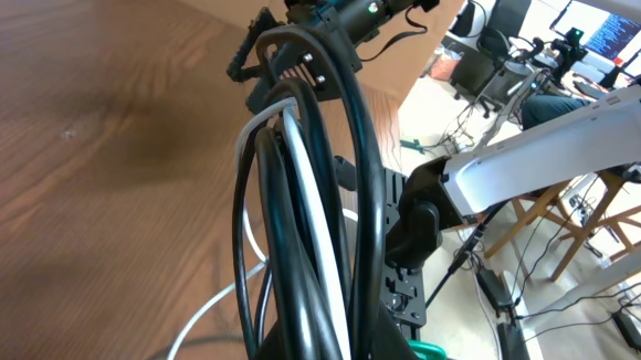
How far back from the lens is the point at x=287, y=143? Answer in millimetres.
82 millimetres
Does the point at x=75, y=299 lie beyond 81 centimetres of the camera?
no
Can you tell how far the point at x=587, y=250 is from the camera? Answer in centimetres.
247.6 centimetres
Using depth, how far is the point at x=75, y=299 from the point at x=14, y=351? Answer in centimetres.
5.3 centimetres
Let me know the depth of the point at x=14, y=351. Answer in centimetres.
29.8 centimetres
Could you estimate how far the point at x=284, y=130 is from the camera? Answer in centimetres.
8.4 centimetres
